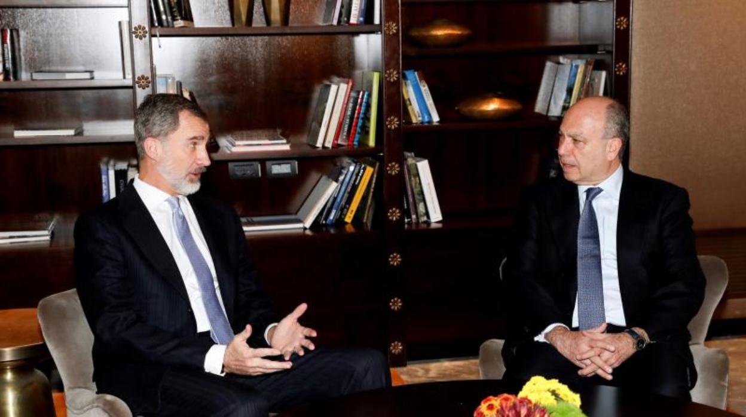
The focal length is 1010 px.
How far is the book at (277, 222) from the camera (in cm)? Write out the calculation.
Opposite edges: (242, 225), (303, 221)
True span: about 26.2 cm
Span in pixels = sqrt((303 - 242)^2 + (225 - 221)^2) = 61 px
Distance = focal length * true span / span in pixels = 1010 * 26.2 / 61 = 433.8 cm
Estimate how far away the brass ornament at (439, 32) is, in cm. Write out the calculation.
Opposite edges: (407, 32), (472, 32)
True span: about 27.6 cm
Span in pixels = 472 - 407 = 65 px
Distance = focal length * true span / span in pixels = 1010 * 27.6 / 65 = 428.9 cm
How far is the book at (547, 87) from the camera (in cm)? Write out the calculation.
Opposite edges: (553, 60), (539, 114)
True span: about 24.8 cm
Span in pixels = sqrt((553 - 539)^2 + (114 - 60)^2) = 56 px
Distance = focal length * true span / span in pixels = 1010 * 24.8 / 56 = 447.3 cm
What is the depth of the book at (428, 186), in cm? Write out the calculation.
Opposite edges: (421, 157), (437, 222)
True span: about 28.9 cm
Span in pixels = sqrt((437 - 421)^2 + (222 - 157)^2) = 67 px
Distance = focal length * true span / span in pixels = 1010 * 28.9 / 67 = 435.7 cm
